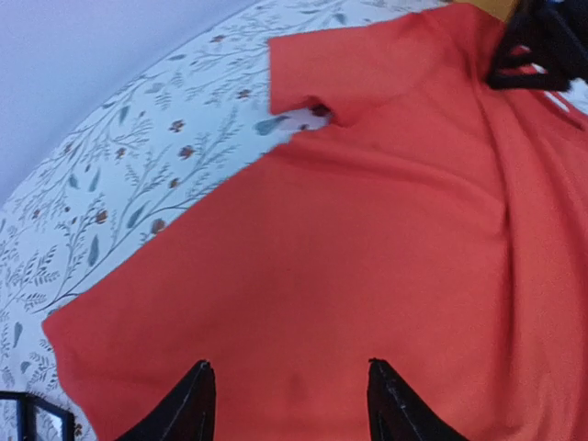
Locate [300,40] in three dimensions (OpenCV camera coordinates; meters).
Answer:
(0.011, -0.194, 0.310)

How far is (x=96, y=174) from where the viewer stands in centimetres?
29.1

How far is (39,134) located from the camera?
1.055 feet

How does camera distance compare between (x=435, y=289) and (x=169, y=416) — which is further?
(x=435, y=289)

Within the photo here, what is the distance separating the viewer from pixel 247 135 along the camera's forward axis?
26.8cm

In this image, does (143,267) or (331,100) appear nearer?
(143,267)

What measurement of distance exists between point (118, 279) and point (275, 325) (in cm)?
14.0

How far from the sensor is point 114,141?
0.305 m

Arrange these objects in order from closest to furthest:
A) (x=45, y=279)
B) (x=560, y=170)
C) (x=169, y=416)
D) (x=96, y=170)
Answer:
(x=169, y=416) → (x=560, y=170) → (x=45, y=279) → (x=96, y=170)

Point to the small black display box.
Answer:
(22, 413)

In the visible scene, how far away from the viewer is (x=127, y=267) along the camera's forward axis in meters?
0.235

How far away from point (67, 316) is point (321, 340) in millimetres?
222

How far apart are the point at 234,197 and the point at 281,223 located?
4.5cm

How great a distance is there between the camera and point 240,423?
17.2 cm

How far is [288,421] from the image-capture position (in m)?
0.169

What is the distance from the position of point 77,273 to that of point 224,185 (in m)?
0.168

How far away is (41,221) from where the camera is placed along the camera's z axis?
0.285 meters

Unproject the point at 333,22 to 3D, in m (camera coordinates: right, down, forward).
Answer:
(0.049, -0.229, 0.320)
